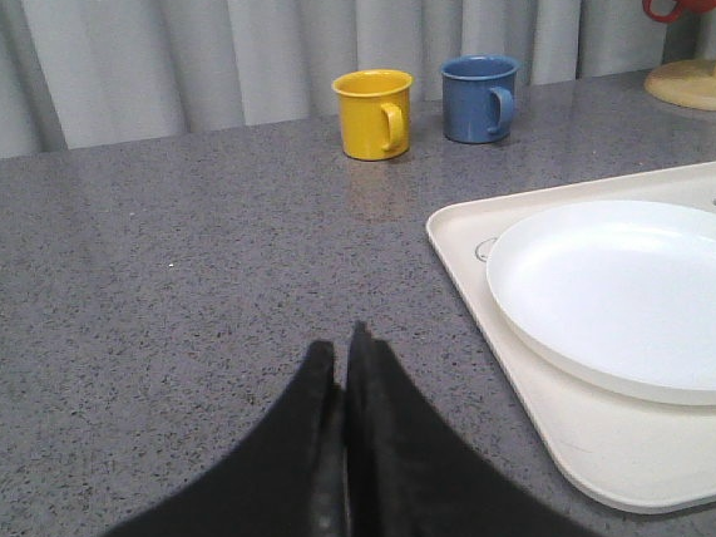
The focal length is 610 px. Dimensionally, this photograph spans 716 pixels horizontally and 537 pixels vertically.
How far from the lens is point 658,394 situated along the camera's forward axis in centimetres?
30.3

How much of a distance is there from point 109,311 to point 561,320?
11.46 inches

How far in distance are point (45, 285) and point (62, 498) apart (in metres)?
0.205

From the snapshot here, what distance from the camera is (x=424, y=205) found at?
0.510m

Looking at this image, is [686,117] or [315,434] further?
[686,117]

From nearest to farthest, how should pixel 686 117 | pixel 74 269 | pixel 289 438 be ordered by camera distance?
pixel 289 438, pixel 74 269, pixel 686 117

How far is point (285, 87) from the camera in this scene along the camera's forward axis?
696 millimetres

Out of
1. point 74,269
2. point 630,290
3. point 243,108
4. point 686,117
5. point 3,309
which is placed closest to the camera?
point 630,290

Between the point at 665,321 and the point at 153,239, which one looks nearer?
the point at 665,321

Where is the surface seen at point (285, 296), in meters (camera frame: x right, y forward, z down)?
(-0.049, 0.415, 0.019)

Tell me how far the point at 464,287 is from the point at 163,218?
276 mm

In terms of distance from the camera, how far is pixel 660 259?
412 millimetres

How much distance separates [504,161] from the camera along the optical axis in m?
0.572

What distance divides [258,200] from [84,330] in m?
0.197

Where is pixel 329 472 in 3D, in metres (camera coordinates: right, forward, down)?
(-0.004, 0.083, 0.027)

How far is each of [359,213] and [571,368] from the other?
0.235 meters

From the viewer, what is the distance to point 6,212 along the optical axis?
22.12 inches

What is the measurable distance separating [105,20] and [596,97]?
0.536 metres

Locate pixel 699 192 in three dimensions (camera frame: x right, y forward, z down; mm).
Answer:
(268, 488, -60)

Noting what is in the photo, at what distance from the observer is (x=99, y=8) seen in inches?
24.33

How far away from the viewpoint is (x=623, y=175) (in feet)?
1.736

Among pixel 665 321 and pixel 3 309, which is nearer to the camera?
pixel 665 321

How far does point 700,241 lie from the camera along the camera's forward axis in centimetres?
41.5
